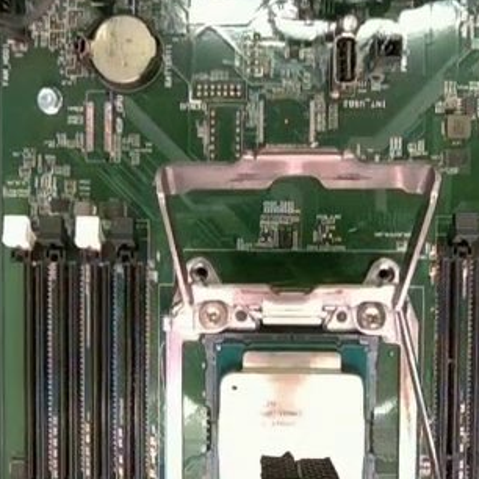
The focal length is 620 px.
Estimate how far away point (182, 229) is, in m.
0.189
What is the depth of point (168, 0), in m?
0.187
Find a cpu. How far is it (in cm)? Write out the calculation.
Location: (290, 407)
Edge pixels: (216, 432), (367, 432)
Size in pixels = 367 - 216 = 151 px
Actual size ≈ 4.4 cm
Distance from the camera = focal length · actual size / size in pixels = 620 · 4.4 / 151 = 18.1 cm
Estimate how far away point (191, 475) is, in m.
0.189
